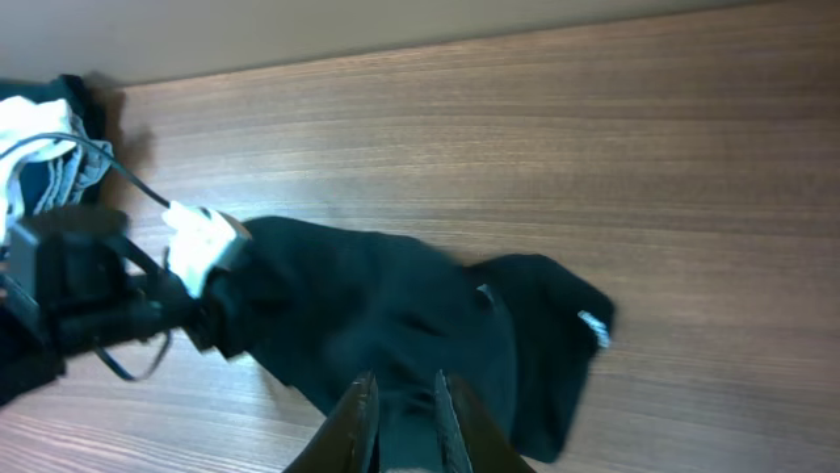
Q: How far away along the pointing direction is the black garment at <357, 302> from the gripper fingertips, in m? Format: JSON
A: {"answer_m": 0.315}
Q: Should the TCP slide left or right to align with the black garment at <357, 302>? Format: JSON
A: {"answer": "left"}
